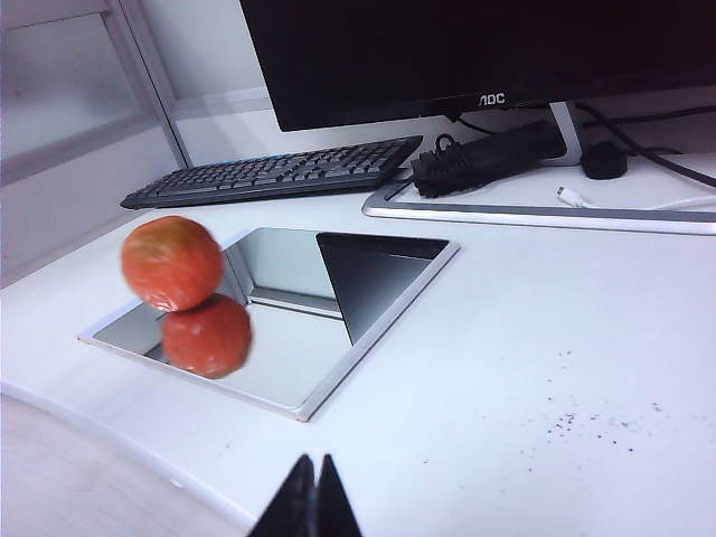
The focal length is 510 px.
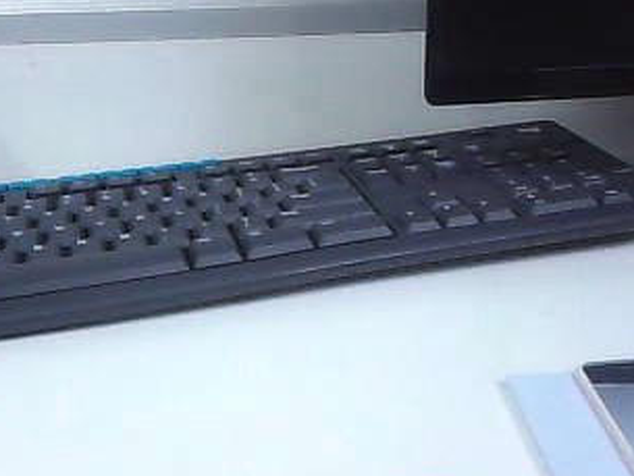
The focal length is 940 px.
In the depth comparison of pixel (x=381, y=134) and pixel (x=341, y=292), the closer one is pixel (x=341, y=292).
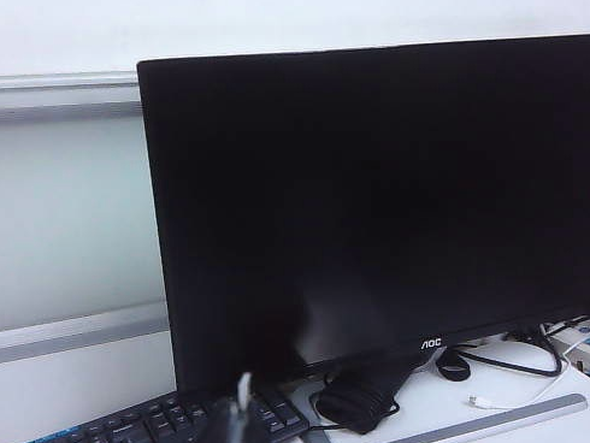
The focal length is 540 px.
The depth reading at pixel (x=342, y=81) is 19.1 inches.
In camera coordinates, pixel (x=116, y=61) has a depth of 24.1 inches.
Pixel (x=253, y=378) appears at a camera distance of 21.2 inches.
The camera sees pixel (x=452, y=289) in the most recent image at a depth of 22.9 inches.
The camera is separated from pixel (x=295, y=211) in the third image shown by 19.8 inches.
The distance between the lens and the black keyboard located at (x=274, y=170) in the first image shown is 26.4 inches.
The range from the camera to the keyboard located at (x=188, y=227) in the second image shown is 17.3 inches.
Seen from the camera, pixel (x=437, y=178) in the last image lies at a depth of 21.2 inches.
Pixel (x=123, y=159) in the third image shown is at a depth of 25.6 inches.
